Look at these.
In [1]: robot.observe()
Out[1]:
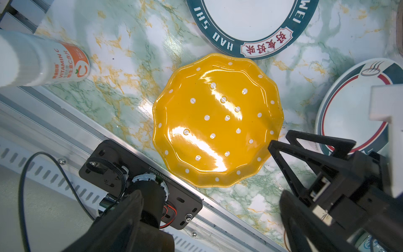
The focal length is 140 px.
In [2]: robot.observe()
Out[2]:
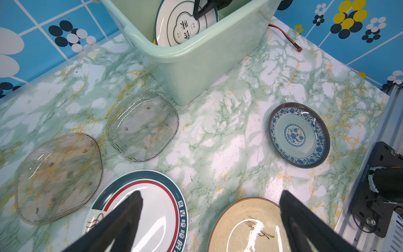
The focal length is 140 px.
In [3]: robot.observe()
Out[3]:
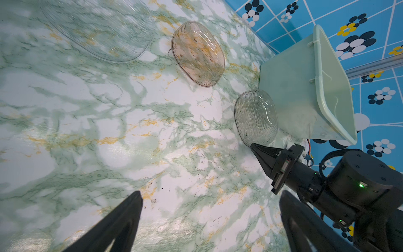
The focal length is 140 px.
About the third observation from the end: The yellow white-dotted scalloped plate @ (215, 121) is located 14.1 cm from the end effector's fingertips.
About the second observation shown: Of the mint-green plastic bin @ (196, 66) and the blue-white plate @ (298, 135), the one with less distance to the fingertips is the mint-green plastic bin.
